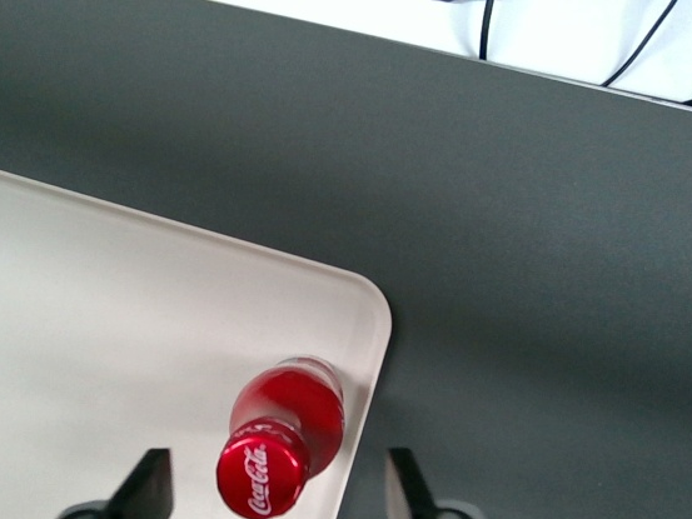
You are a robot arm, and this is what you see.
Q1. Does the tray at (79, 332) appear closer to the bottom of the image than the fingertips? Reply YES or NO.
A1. NO

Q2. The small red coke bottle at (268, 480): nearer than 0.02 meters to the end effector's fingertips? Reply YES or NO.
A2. YES

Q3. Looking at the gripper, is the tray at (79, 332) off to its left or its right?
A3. Left

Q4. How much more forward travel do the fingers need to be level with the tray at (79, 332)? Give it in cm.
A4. 18.3 centimeters

